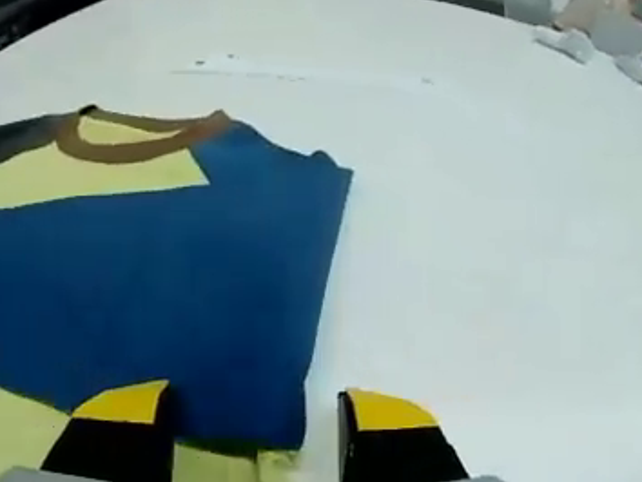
<question>How far away does the spot at (539, 192) sit from the point where this was shot?
A: 43.2 cm
B: 79.7 cm
C: 23.4 cm</question>
<answer>C</answer>
<question>How far away does the spot at (312, 220) sit from the point where this was shot?
A: 9.6 cm
B: 13.4 cm
C: 18.8 cm</question>
<answer>C</answer>
<question>How far away does the spot at (22, 154) sit from the point where this was shot?
A: 13.4 cm
B: 21.3 cm</question>
<answer>B</answer>
